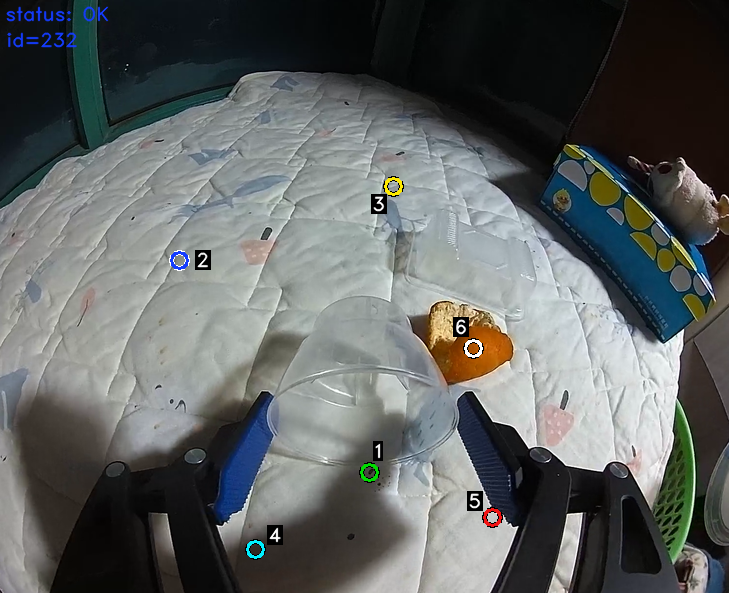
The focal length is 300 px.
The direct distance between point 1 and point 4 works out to 61mm.
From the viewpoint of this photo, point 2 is 165mm away.
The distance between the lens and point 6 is 136mm.
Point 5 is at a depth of 103mm.
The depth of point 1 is 112mm.
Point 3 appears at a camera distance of 248mm.
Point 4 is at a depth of 83mm.
